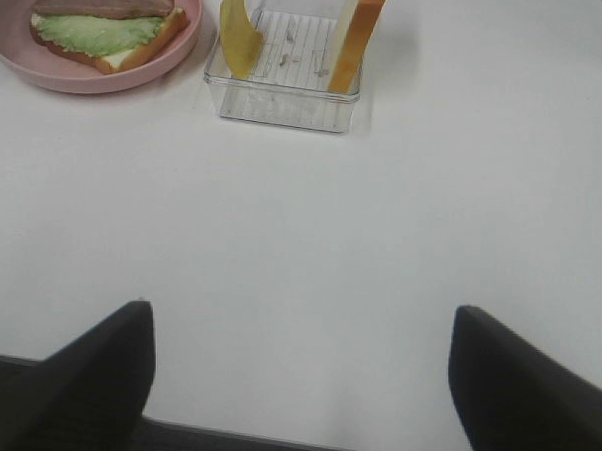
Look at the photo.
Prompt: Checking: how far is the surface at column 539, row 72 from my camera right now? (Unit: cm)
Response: I'd estimate 49.5 centimetres.

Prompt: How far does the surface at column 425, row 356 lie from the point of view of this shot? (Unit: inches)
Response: Roughly 13.2 inches from the viewpoint.

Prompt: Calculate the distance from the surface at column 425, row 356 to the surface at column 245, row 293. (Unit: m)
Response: That's roughly 0.131 metres.

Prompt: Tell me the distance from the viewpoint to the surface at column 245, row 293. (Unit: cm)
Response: 35.5 centimetres or so.

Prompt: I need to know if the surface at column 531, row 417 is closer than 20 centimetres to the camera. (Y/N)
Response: Y

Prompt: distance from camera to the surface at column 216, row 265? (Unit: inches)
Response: 14.4 inches, roughly.

